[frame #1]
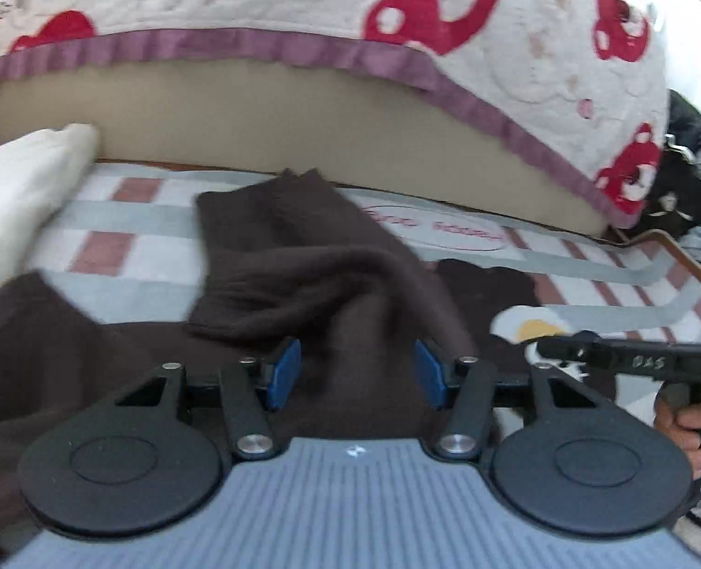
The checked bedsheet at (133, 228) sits 13 inches from the camera.
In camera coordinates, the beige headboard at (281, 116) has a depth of 18 inches.
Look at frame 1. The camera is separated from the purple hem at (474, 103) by 18 inches.
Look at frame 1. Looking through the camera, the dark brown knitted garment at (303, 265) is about 10 inches away.
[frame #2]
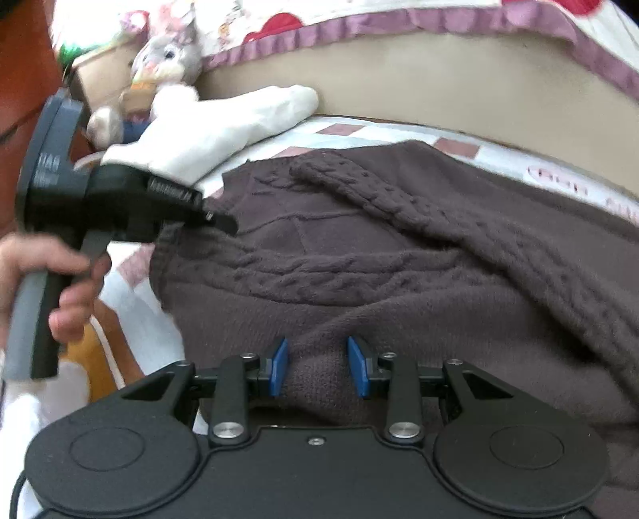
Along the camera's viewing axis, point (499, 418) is 2 inches out.
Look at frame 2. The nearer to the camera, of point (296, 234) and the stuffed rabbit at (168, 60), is point (296, 234).
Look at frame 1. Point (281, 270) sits 10 inches from the camera.
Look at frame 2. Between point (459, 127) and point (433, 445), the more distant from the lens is point (459, 127).
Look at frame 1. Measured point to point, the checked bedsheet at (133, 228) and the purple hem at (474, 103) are 20 inches apart.
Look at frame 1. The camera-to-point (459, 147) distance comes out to 20 inches.
